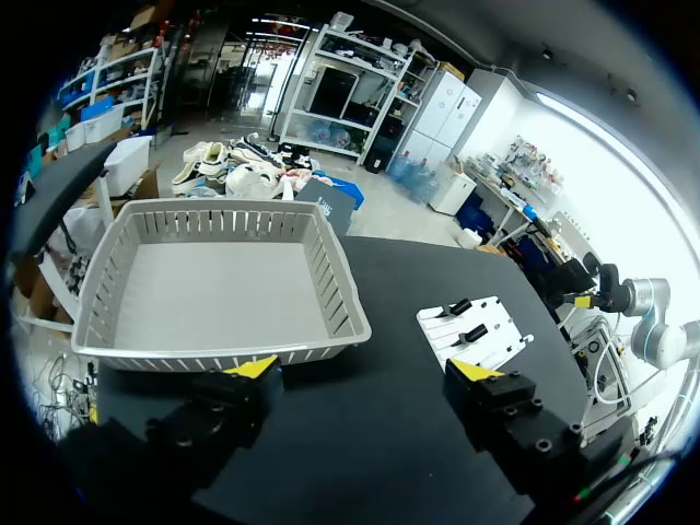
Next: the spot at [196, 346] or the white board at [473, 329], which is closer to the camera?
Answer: The spot at [196, 346].
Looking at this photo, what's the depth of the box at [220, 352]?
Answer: 6.3 inches.
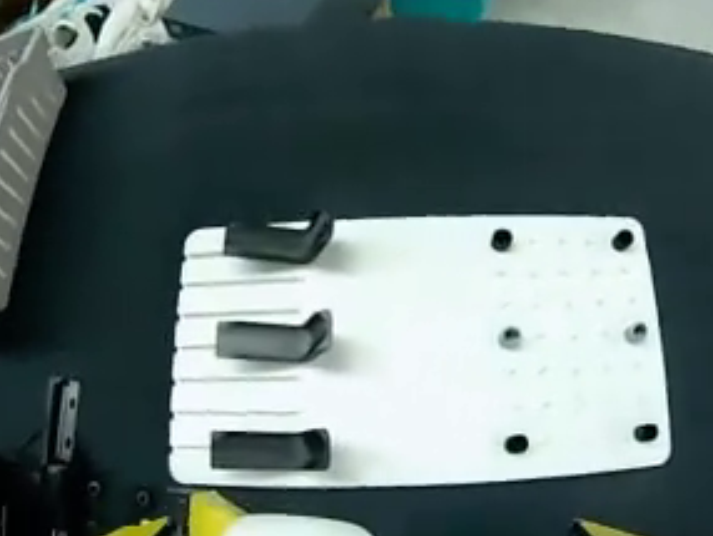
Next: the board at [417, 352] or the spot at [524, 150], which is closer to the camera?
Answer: The board at [417, 352].
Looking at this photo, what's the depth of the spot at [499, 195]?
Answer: 13.2 inches.
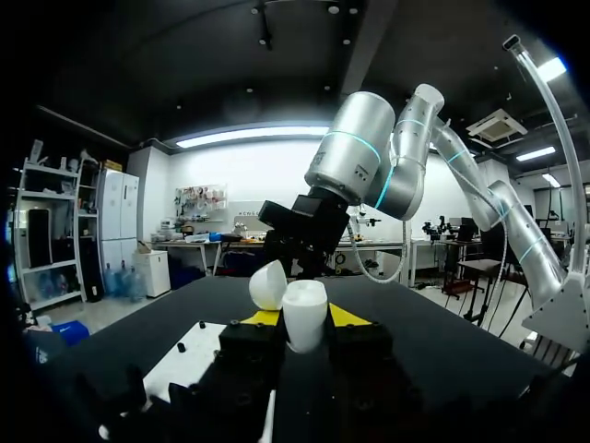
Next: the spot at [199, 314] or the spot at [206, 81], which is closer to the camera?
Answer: The spot at [199, 314].
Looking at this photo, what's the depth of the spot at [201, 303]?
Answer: 15.8 inches.
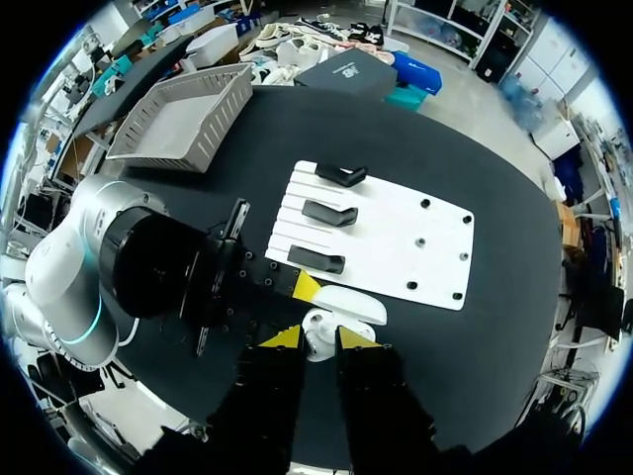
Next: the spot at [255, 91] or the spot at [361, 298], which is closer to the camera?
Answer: The spot at [361, 298].
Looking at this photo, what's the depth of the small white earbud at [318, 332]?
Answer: 4.6 inches.
